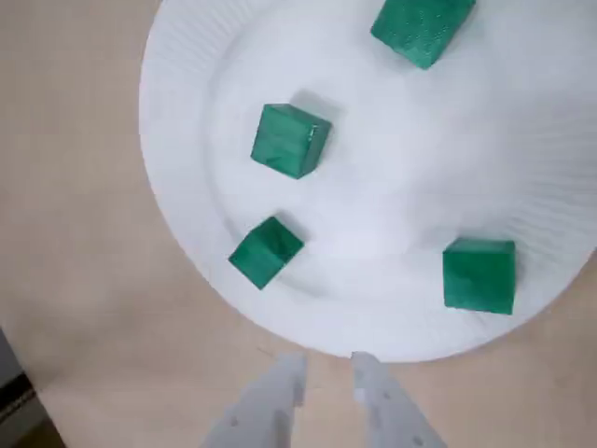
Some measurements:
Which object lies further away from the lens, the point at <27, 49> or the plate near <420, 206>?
The point at <27, 49>.

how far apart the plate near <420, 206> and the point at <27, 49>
246 millimeters.

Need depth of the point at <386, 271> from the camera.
207 millimeters.

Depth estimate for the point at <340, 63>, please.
177 millimeters.

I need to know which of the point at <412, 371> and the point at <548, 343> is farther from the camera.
The point at <412, 371>.

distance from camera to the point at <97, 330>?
306 millimeters.

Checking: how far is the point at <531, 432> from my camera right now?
216 millimeters.

